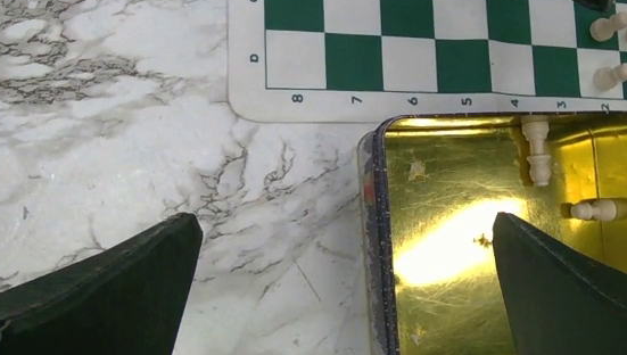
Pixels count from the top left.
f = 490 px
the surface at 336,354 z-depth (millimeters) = 299
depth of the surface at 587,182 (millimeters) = 323
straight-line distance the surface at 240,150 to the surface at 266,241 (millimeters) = 56
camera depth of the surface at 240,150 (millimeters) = 298
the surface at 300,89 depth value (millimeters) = 304
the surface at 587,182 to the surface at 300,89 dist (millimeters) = 207
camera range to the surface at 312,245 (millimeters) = 300
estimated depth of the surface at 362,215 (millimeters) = 303
